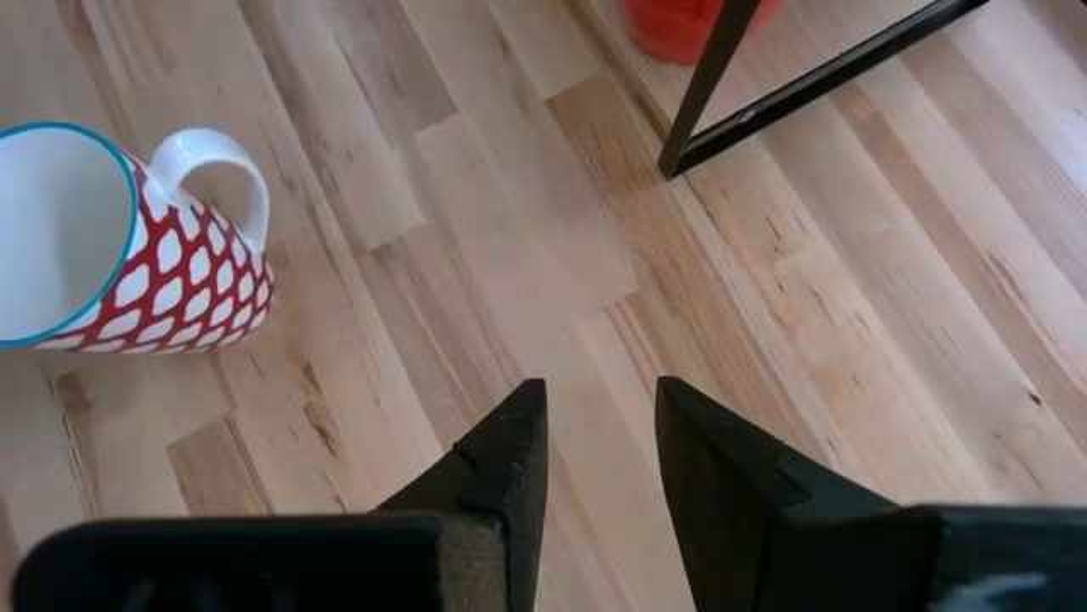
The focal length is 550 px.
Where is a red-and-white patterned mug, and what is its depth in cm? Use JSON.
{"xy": [138, 277], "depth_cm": 19.8}
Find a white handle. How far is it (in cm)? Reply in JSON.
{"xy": [197, 147], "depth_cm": 21.2}
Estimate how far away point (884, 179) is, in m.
0.284
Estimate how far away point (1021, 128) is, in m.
0.283
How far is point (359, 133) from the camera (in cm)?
31.2
